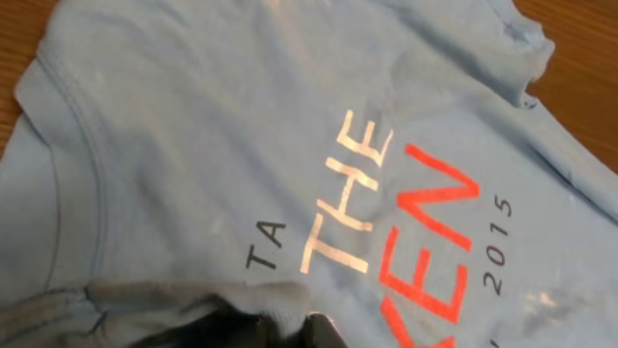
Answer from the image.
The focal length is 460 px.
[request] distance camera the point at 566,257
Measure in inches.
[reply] about 11.5in
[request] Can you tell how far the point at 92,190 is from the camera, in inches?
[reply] about 7.1in
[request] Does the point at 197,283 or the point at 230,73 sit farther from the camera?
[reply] the point at 230,73
